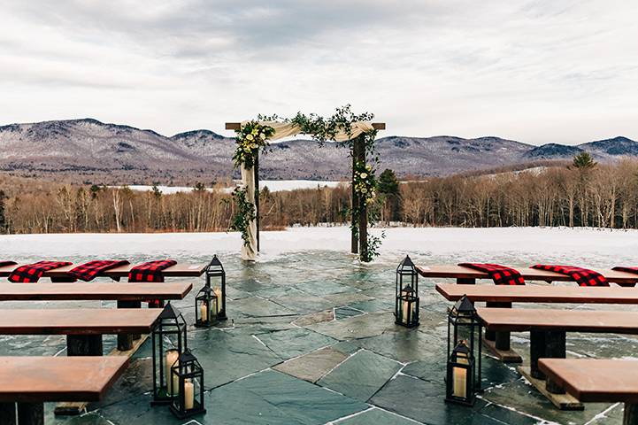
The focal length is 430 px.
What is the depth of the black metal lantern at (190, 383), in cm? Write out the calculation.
Endpoints: (186, 350), (189, 417)
Real span: about 33.5 cm
Apparent span = sqrt((189 - 186)^2 + (417 - 350)^2) = 67 px
Distance = focal length * real span / apparent span = 430 * 33.5 / 67 = 215.0 cm
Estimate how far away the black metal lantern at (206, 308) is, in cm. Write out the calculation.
Endpoints: (208, 285), (208, 326)
Real span: about 33.9 cm
Apparent span = 326 - 285 = 41 px
Distance = focal length * real span / apparent span = 430 * 33.9 / 41 = 355.5 cm
